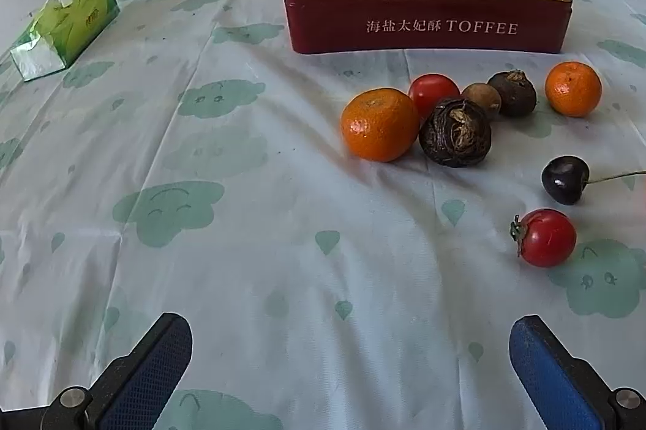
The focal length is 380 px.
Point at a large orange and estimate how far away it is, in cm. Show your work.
Pixel: (379, 122)
Endpoints: (340, 125), (419, 125)
Apparent size = 419 - 340 = 79 px
Real size ≈ 4.1 cm
Distance = focal length × real size / apparent size = 380 × 4.1 / 79 = 19.7 cm
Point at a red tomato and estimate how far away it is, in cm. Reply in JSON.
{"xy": [543, 235], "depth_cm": 15.0}
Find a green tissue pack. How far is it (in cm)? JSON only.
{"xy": [77, 11], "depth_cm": 31.8}
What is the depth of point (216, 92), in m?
0.254
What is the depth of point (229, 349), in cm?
14.8
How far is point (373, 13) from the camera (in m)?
0.248
